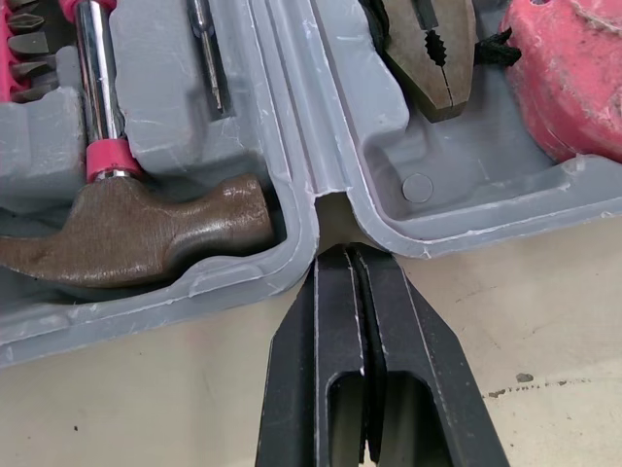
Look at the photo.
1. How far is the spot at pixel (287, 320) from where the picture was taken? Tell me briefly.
The spot at pixel (287, 320) sits about 7.1 cm away.
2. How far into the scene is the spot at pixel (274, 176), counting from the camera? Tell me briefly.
Its depth is about 8.7 cm.
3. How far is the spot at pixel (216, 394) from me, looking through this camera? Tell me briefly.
Somewhere near 9.6 cm.
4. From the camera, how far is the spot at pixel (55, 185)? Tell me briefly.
Somewhere near 9.8 cm.
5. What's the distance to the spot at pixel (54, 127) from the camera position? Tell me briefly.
Maybe 9.7 cm.
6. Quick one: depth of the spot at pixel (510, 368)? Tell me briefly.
I'd say 9.4 cm.
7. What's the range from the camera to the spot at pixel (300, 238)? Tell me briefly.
It's roughly 8.3 cm from the lens.
